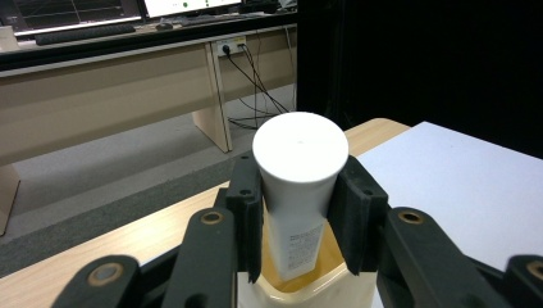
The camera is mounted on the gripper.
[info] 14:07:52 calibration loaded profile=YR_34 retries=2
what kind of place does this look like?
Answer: it looks like an office or lab with desks and computer screens.
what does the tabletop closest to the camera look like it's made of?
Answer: light wood or wood-look laminate
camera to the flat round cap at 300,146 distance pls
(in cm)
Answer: 8.4 centimeters
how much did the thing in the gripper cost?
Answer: i can't tell its price from the photo.
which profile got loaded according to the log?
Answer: YR_34
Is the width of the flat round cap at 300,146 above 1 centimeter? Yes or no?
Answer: yes
